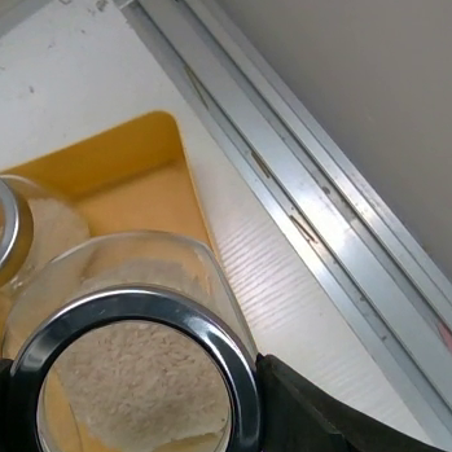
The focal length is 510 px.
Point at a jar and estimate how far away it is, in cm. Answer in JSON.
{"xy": [134, 421], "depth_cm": 22.2}
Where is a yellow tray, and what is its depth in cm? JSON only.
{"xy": [124, 175], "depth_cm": 37.1}
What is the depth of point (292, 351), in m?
0.326
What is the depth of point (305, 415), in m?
0.101
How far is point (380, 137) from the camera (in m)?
0.326
